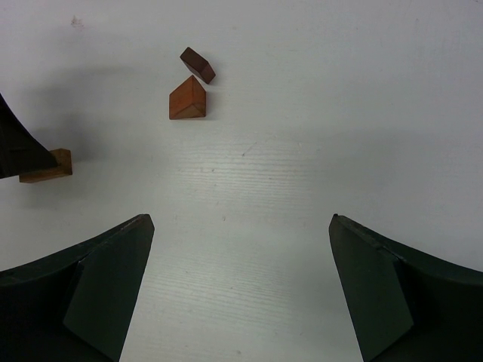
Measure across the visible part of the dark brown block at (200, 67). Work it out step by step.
True size ~ 4.1 cm
Edges: (182, 53), (214, 78)
Apparent size = sqrt((214 - 182)**2 + (78 - 53)**2) = 41 px
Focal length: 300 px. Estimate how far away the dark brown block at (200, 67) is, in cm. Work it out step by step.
Distance from the camera = focal length * true size / apparent size = 300 * 4.1 / 41 = 30.0 cm
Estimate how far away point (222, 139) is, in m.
0.31
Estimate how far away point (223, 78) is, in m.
0.32
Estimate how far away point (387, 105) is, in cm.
28.3
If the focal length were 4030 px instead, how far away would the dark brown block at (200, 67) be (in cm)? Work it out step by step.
Distance from the camera = focal length * true size / apparent size = 4030 * 4.1 / 41 = 403.0 cm
